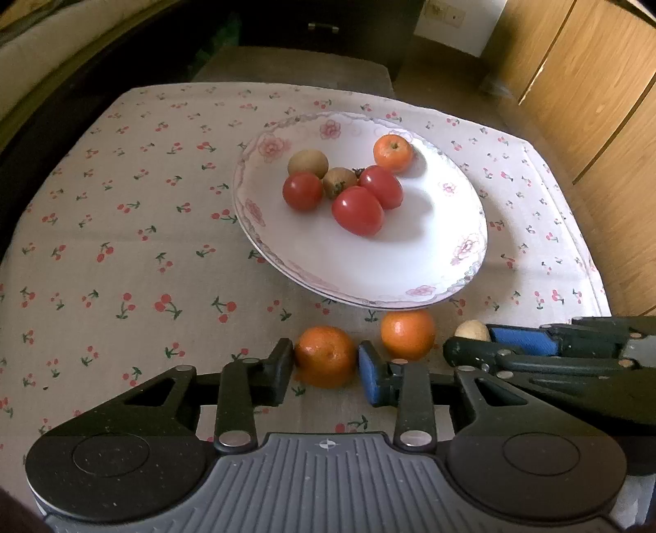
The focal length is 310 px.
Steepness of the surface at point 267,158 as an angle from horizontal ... 40°
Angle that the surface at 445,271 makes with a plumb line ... 40°
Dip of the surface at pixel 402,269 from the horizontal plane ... 10°
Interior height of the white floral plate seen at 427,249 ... 3.0 cm
